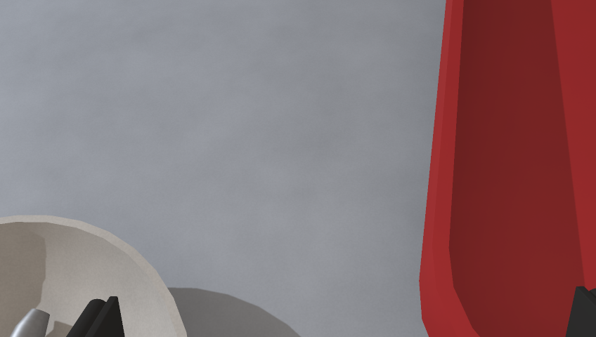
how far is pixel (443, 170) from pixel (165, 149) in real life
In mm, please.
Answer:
132 mm
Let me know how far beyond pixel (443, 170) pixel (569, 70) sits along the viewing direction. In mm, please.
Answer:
66 mm
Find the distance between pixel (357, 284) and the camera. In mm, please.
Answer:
186 mm
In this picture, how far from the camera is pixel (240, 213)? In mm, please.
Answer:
209 mm
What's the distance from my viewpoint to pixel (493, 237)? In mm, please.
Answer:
192 mm
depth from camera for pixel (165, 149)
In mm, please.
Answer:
233 mm
